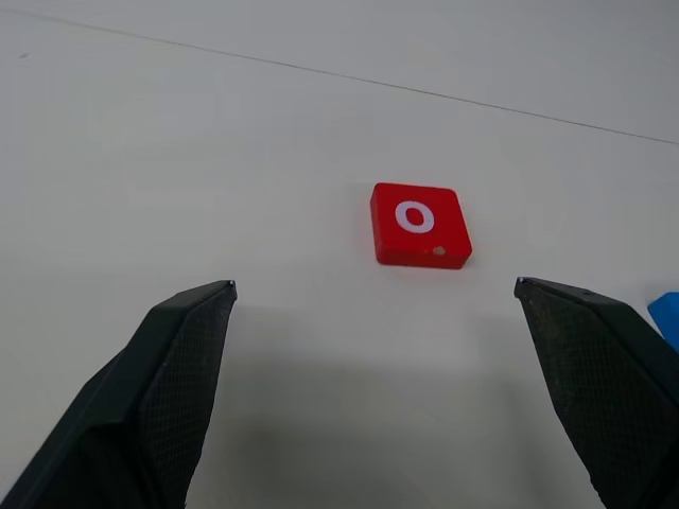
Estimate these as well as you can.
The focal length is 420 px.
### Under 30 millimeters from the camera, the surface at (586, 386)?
no

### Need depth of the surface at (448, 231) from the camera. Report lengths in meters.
Around 0.156 meters.

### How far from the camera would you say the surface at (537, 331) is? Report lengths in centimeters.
Somewhere near 9.5 centimeters.

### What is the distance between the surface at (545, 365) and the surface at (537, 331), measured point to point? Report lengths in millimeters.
That's roughly 8 millimeters.

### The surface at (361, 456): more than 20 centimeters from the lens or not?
no

